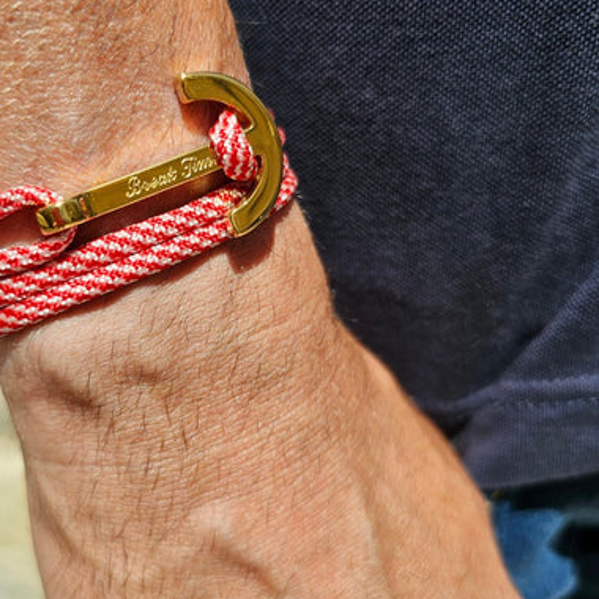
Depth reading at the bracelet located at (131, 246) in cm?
The depth is 21.6 cm.
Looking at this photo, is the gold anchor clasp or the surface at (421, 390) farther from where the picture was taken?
The surface at (421, 390), it's more distant.
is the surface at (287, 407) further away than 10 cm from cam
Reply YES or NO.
YES
